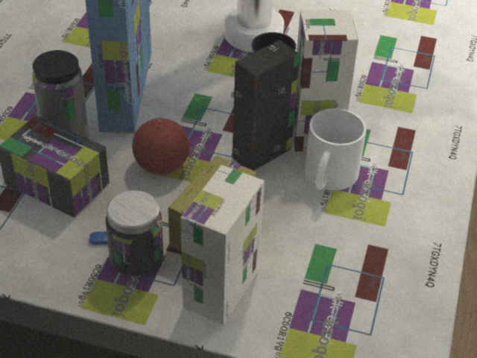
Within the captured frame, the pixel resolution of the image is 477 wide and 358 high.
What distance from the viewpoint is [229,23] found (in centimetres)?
152.1

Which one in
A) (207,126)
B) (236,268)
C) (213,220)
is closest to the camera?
(213,220)

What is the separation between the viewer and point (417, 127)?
4.568 ft

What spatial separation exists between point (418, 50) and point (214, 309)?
678 millimetres

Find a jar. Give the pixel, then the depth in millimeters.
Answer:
(134, 233), 1104 millimeters

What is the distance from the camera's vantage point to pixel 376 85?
146.7cm

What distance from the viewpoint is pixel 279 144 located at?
131.8 centimetres

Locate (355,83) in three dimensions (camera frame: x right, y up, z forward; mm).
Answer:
(193, 156, 1468)

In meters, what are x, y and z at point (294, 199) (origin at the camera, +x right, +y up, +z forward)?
(0.080, -0.029, 1.272)

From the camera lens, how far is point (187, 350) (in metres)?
0.668

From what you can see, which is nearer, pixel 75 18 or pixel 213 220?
pixel 213 220

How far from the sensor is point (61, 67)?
124.1 centimetres

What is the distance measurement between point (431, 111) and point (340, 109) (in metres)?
0.214

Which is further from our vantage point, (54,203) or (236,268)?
(54,203)

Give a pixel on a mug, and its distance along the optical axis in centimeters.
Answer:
[331, 157], 124.4 centimeters

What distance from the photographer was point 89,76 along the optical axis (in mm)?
1462

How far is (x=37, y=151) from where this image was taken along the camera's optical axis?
1.224m

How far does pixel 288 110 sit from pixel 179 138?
161 millimetres

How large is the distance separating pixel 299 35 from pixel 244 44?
0.253m
